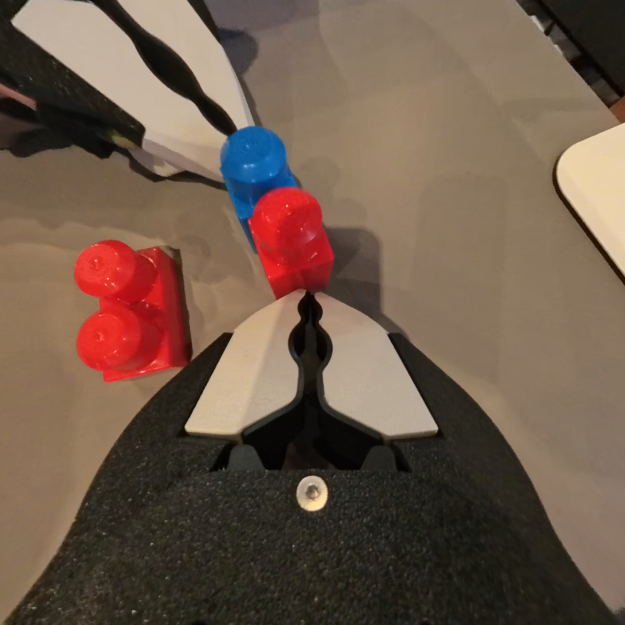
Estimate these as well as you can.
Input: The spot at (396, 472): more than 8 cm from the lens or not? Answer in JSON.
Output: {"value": false}
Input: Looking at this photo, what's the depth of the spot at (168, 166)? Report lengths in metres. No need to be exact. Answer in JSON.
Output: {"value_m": 0.14}
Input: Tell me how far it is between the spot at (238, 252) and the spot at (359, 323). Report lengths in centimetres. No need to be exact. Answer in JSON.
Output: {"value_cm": 9}
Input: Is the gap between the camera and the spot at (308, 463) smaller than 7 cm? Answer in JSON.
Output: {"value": false}
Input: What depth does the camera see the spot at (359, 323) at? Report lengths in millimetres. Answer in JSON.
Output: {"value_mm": 100}
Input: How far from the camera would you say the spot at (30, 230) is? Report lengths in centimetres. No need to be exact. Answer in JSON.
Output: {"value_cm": 16}
